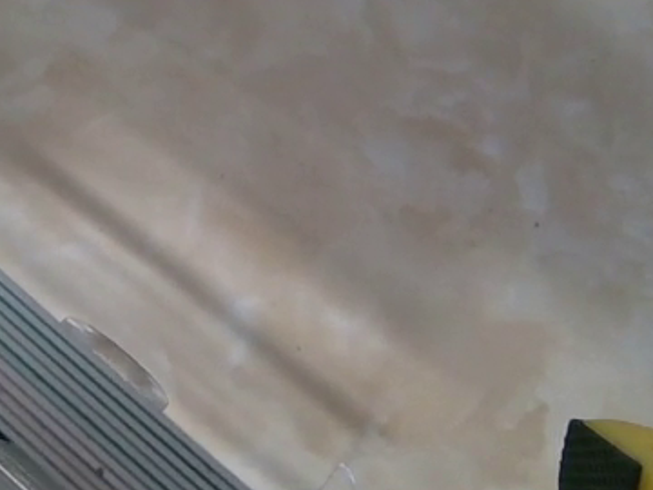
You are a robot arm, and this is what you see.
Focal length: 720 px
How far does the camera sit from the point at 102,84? about 7.1in
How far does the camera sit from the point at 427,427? about 7.1in
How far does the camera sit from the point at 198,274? about 7.0in
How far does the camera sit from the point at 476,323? about 7.2in
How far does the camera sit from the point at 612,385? about 7.2in
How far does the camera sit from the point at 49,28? about 7.1in
